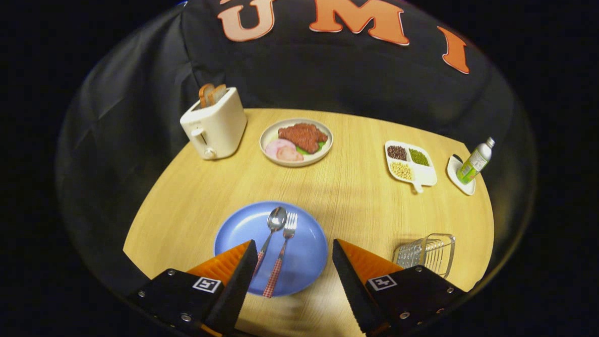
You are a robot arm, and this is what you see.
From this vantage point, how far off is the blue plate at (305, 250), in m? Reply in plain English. Approximately 0.258 m.
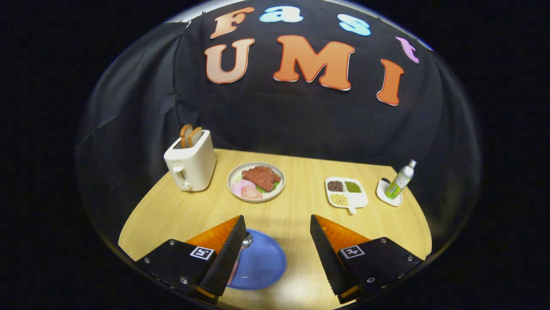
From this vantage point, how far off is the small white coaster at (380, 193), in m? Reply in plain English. Approximately 0.430 m.
